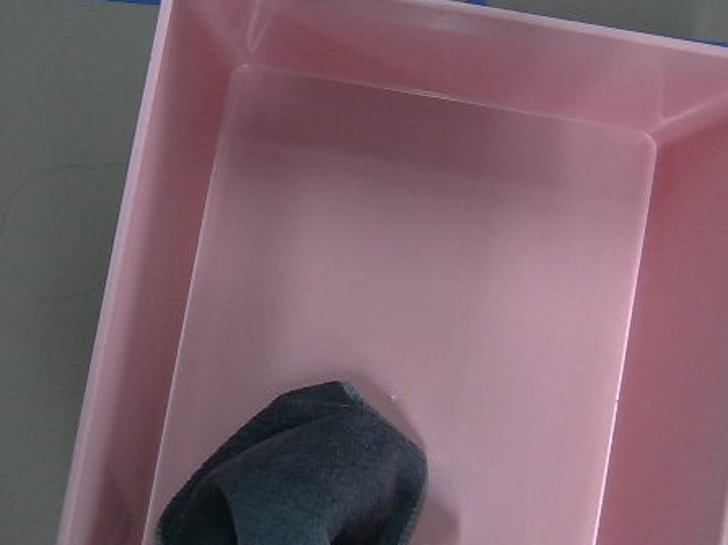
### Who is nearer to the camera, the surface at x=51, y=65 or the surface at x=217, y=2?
surface at x=217, y=2

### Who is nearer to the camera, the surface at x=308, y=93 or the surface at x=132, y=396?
surface at x=132, y=396

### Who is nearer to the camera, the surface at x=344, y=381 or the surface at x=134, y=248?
surface at x=134, y=248

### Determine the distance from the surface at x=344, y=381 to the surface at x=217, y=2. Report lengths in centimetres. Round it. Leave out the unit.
19

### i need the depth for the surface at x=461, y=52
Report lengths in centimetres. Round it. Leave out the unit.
33

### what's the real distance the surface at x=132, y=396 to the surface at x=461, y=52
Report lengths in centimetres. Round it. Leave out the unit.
21

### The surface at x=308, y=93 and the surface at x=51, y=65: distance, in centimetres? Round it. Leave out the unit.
14

